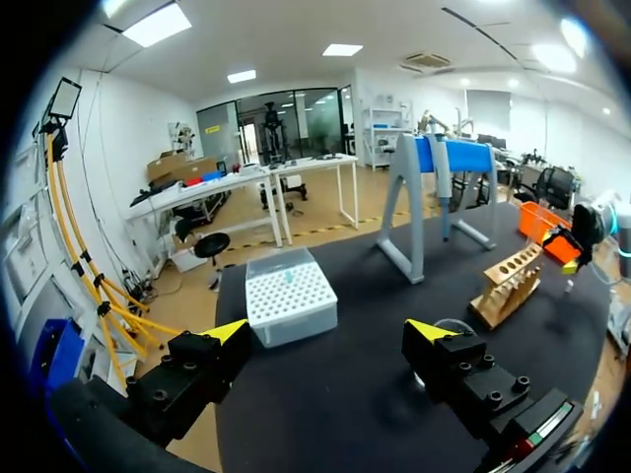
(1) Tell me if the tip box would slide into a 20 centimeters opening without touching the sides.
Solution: Yes
